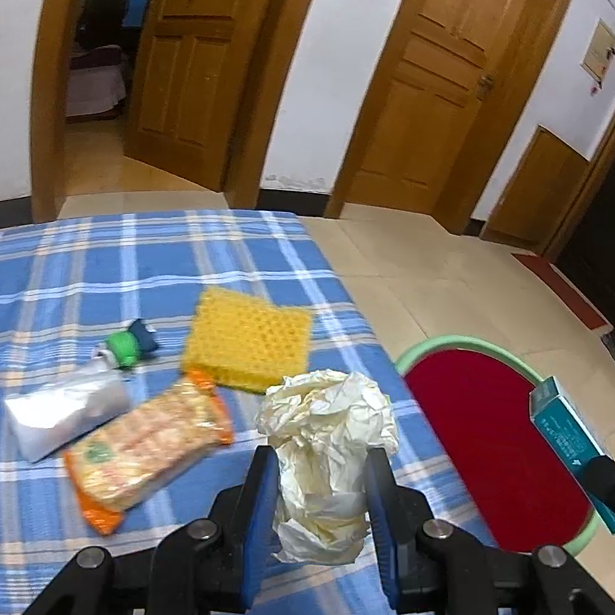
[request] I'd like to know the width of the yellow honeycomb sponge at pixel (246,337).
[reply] roughly 78mm
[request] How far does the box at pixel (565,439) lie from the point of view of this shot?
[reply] That's 153mm.
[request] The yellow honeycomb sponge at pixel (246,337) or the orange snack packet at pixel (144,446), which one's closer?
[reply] The orange snack packet is in front.
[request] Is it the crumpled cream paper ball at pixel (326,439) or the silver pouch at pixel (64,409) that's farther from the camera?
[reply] It's the silver pouch.
